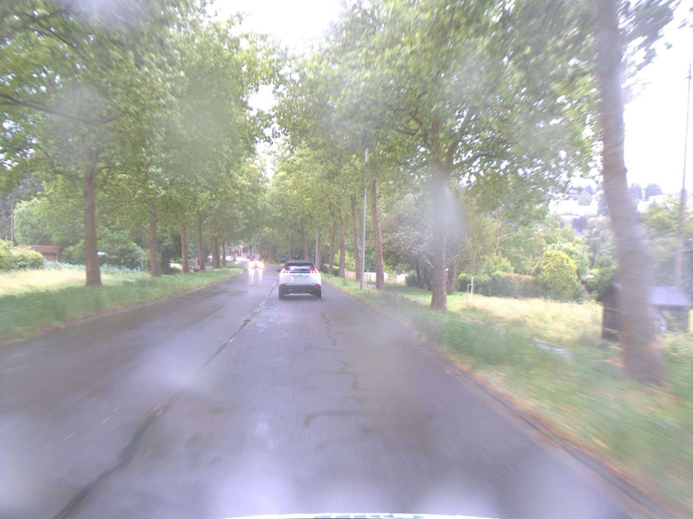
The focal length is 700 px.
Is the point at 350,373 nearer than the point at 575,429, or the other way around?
the point at 575,429

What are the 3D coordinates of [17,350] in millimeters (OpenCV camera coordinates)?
(-5883, 1559, 12409)

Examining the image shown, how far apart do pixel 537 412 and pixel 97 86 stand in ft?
50.7

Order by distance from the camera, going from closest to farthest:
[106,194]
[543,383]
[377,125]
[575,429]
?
1. [575,429]
2. [543,383]
3. [377,125]
4. [106,194]

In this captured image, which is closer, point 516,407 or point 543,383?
point 516,407

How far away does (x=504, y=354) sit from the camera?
10027 millimetres

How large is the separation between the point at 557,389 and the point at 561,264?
51.5 metres

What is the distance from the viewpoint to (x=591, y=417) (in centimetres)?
659

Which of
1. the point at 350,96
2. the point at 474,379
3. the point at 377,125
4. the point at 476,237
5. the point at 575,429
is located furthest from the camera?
the point at 476,237

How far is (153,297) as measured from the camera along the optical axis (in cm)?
2519

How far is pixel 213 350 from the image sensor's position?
39.7ft

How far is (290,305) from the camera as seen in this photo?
90.5ft

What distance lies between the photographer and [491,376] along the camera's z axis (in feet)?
30.4

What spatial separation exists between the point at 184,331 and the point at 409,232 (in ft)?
159

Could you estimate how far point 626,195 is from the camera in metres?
9.60

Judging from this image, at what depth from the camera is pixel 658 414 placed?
6.94 meters

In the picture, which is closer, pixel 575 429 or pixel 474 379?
pixel 575 429

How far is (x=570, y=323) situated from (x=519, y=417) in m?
26.1

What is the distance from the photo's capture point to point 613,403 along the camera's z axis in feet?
24.1

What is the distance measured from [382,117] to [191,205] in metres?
30.7

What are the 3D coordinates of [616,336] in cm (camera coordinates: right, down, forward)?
(948, 258, 2482)

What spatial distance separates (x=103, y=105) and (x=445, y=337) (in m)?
13.7

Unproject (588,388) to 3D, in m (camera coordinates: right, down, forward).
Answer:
(2.73, 1.39, 7.96)
